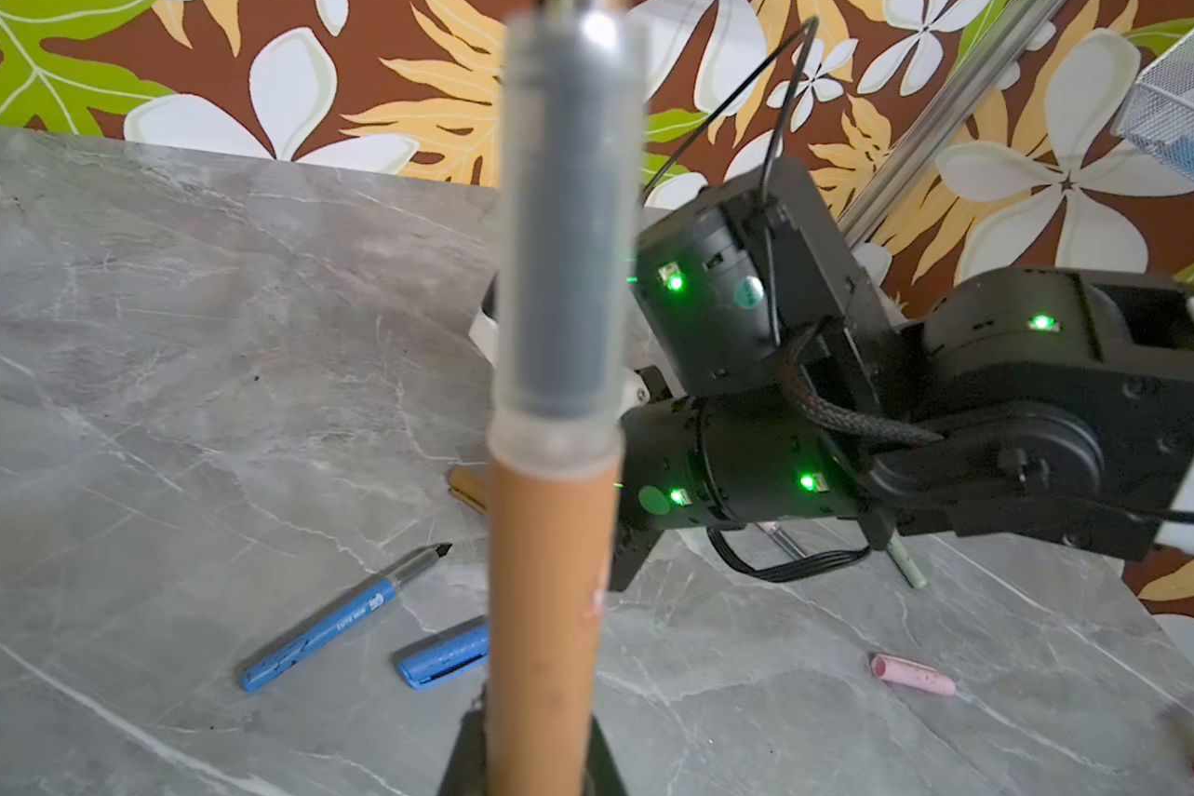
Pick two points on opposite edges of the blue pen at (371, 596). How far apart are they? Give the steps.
Physical span ≈ 12.1 cm
Endpoints: (243, 687), (446, 543)
Span in the image = √((446 − 243)² + (687 − 543)²) = 249 px
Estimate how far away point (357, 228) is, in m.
0.510
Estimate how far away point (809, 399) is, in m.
0.206
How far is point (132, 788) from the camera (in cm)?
25.5
